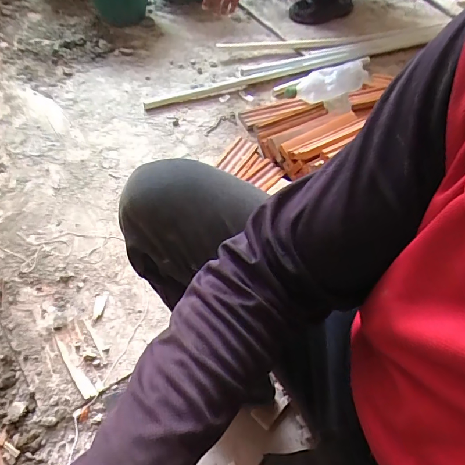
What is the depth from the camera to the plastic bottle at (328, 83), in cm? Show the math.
Edges: (295, 94), (368, 74)
Physical size across the view ~ 22.0 cm
Size in the image = sqrt((368 - 295)**2 + (94 - 74)**2) = 76 px
Focal length ~ 380 px
Depth = focal length * physical size / size in the image = 380 * 22.0 / 76 = 110.0 cm
